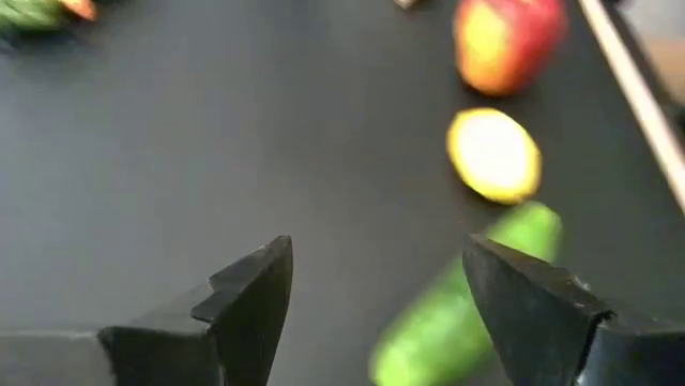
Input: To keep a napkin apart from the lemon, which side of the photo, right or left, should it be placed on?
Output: left
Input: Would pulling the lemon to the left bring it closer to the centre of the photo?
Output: yes
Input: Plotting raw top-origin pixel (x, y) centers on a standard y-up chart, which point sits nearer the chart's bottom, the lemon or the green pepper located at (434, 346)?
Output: the lemon
